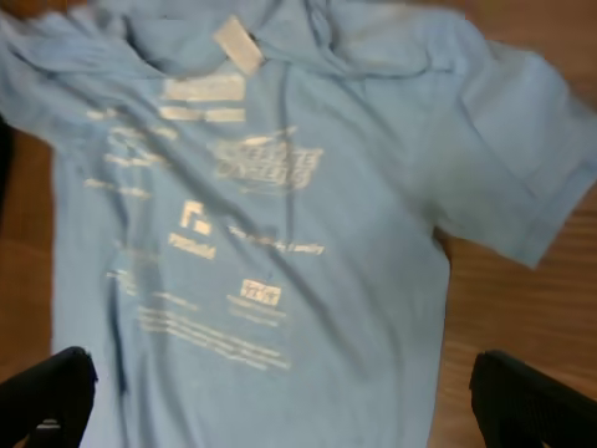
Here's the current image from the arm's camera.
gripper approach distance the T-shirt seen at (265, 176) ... 288 millimetres
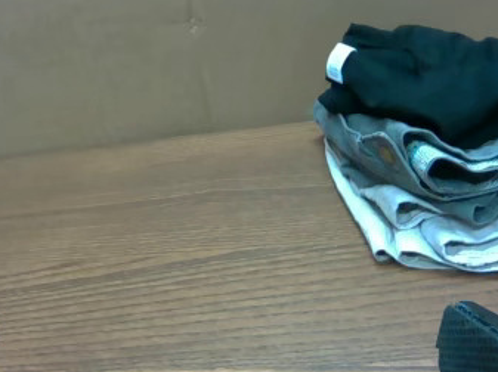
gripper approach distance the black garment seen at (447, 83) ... 290 millimetres
